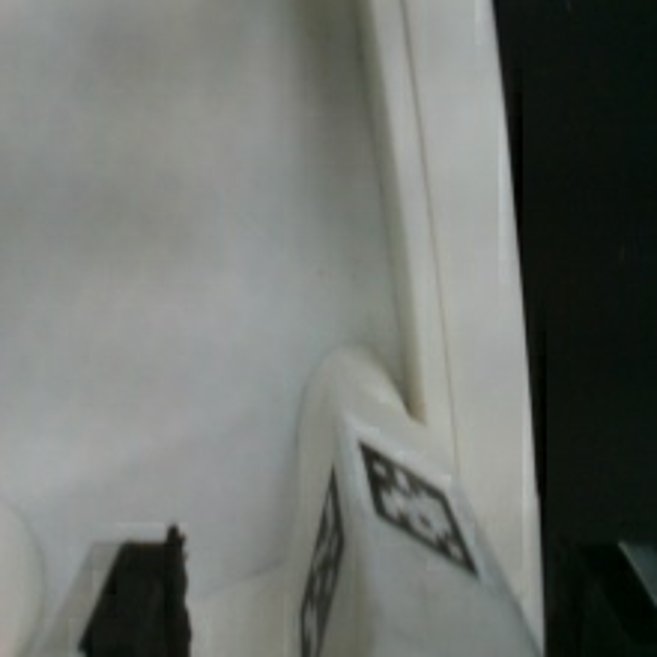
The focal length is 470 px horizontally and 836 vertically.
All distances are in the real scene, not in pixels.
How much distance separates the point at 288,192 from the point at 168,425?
56 mm

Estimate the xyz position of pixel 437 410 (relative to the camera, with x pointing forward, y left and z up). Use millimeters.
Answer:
(128, -30, -13)

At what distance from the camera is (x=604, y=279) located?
0.16 m

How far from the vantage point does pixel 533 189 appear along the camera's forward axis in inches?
5.91

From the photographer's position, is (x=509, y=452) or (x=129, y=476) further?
(x=129, y=476)

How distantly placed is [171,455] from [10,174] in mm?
65

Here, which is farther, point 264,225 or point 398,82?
point 264,225

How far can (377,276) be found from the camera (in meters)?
0.15

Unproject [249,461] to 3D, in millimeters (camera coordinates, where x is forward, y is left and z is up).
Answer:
(154, 26, -24)

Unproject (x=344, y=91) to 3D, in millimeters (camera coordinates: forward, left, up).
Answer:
(141, -5, 40)

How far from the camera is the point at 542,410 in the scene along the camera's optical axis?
6.30 inches

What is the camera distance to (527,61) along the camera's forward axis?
145 millimetres

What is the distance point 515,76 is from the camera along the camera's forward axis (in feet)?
0.48

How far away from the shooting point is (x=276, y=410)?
0.500ft

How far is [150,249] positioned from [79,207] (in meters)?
0.02

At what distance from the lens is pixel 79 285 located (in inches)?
5.60

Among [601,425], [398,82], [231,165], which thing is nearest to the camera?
[398,82]

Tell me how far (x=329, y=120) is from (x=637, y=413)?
4.75 inches

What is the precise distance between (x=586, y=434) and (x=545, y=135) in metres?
0.06

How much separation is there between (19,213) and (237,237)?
0.06m

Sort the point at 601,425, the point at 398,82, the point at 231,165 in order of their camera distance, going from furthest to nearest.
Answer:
1. the point at 601,425
2. the point at 231,165
3. the point at 398,82

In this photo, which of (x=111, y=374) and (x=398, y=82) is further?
(x=111, y=374)

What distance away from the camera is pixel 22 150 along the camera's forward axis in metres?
0.14
